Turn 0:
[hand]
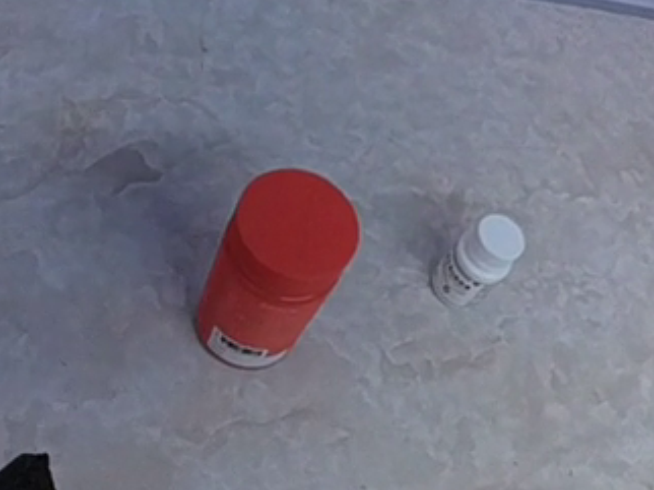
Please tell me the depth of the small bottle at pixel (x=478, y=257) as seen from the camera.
379 mm
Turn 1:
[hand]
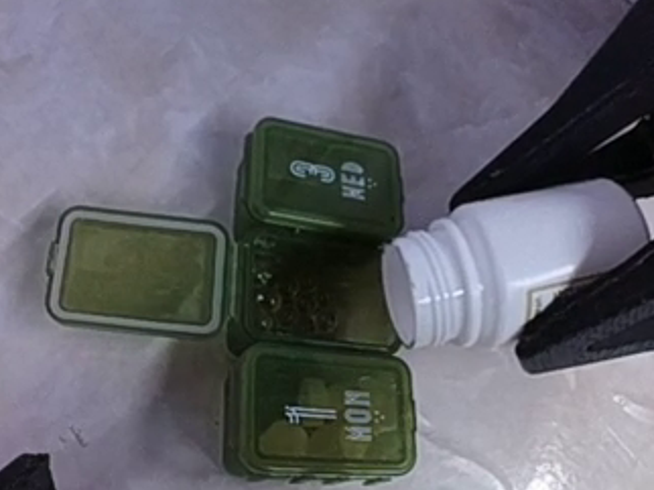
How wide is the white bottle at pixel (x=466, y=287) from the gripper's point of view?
26 mm
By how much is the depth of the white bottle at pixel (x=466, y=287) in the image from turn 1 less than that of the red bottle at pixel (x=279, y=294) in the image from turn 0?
135 mm
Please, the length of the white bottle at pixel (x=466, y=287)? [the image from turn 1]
60 mm
